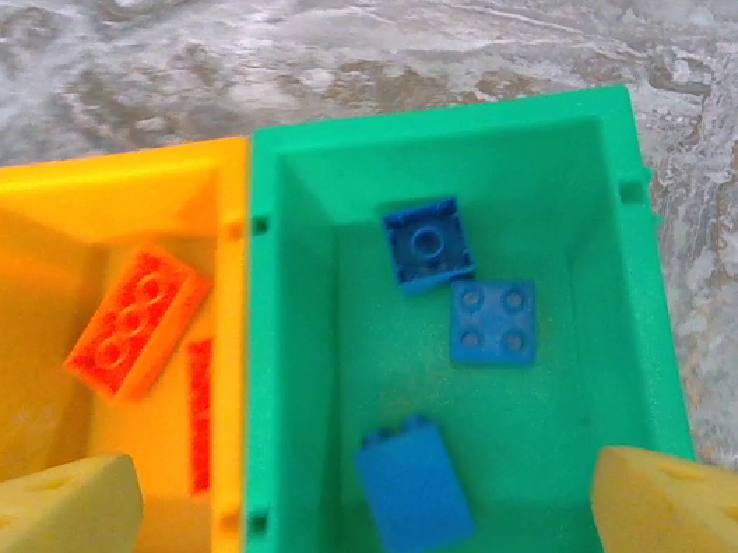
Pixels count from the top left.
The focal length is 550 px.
axial distance tip to the green bin at [638, 285]: 6.2 centimetres
TCP centering move for the green bin at [638, 285]: right 7.5 centimetres and up 0.5 centimetres
